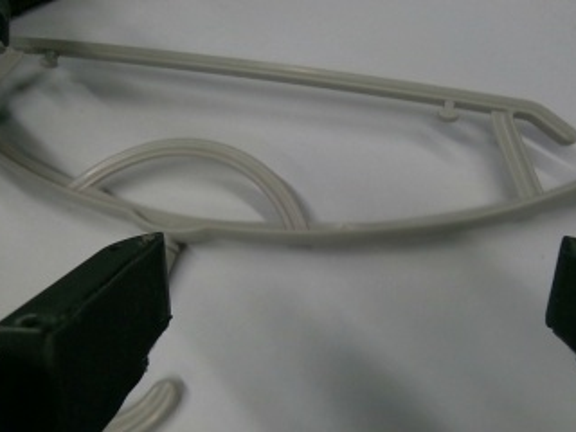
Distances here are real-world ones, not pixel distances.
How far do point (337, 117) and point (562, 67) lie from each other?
140 mm

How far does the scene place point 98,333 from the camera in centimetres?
6.8

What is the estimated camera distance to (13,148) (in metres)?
0.236

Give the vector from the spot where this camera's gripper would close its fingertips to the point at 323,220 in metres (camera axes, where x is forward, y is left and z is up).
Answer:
(0.074, 0.001, 0.004)

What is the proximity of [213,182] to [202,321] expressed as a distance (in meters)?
0.072

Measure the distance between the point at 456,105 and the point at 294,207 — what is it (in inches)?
4.35

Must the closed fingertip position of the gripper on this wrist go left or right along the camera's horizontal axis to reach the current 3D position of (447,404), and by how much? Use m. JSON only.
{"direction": "right", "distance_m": 0.041}

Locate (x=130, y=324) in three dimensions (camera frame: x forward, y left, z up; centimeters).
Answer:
(7.7, 3.0, -2.1)

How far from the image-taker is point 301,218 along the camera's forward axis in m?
0.186

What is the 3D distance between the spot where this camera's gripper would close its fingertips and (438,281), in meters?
0.072

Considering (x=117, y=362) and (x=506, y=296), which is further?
(x=506, y=296)

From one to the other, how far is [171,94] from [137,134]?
0.035 meters

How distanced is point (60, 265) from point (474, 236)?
191mm

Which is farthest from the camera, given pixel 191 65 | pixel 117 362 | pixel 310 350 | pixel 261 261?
pixel 191 65

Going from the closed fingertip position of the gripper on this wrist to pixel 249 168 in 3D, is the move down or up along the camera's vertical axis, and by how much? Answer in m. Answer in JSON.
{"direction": "up", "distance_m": 0.031}

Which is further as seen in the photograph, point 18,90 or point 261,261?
point 18,90

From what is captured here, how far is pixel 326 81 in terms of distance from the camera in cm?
23.5

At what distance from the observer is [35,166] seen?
0.226m

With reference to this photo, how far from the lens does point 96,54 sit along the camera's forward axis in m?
0.271

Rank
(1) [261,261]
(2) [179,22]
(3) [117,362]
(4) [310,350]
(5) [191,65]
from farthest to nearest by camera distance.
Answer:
(2) [179,22] → (5) [191,65] → (1) [261,261] → (4) [310,350] → (3) [117,362]

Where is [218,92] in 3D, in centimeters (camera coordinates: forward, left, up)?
(24.2, 4.2, 7.5)

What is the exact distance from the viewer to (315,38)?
25.9 cm

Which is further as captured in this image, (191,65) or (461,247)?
(191,65)

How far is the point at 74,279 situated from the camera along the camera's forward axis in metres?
0.072

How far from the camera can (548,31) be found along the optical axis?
23.9cm

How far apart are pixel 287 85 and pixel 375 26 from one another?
0.080 meters

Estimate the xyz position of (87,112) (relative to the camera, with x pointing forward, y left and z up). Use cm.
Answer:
(24.5, 12.1, 6.3)
